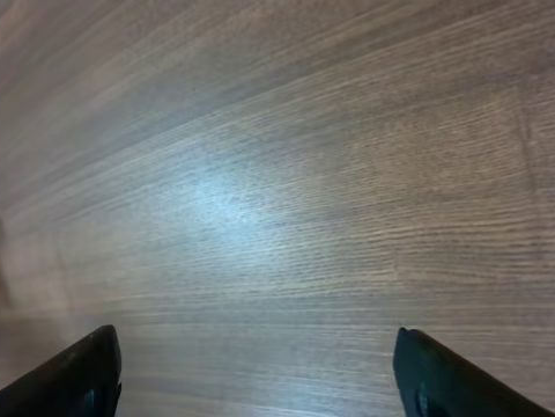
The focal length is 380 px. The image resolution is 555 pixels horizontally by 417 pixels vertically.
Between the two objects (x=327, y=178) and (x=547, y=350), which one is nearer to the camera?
(x=547, y=350)

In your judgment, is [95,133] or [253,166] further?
[95,133]

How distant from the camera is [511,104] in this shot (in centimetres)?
20.3

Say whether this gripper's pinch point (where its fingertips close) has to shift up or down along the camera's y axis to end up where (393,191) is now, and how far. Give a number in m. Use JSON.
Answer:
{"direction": "up", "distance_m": 0.045}

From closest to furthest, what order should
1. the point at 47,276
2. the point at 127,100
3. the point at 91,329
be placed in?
the point at 127,100 → the point at 91,329 → the point at 47,276

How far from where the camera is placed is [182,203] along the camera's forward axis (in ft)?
1.05

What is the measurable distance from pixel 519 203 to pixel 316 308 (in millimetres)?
139

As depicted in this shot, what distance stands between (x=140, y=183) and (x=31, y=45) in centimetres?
24.4

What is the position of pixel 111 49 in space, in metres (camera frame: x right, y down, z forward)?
(-0.161, -0.154, 0.356)

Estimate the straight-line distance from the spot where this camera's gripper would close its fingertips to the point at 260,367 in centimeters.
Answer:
21.2

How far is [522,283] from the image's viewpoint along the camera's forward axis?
20.4 centimetres

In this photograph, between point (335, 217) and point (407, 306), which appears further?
point (335, 217)

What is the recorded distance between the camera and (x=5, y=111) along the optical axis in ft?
1.51

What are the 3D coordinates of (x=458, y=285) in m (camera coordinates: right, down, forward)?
(0.105, 0.044, 0.219)

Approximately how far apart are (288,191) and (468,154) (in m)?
0.12

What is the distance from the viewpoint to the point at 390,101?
23.3 centimetres

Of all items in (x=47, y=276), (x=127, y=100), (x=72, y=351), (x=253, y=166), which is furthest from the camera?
(x=47, y=276)

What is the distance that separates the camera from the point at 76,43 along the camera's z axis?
0.38m

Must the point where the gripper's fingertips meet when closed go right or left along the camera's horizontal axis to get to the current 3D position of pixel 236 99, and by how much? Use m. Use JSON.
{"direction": "left", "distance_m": 0.029}

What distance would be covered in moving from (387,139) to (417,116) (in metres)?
0.02

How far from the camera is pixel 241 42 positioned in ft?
0.93

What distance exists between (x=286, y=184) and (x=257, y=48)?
4.11 inches

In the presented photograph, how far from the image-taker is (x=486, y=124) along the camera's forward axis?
0.686 feet

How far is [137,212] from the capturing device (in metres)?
0.35

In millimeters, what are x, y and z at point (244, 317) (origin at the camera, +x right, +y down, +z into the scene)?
(-26, 85, 293)

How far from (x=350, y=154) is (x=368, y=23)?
0.271 ft

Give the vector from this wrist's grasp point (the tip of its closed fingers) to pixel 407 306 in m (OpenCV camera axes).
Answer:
(0.083, 0.026, 0.139)
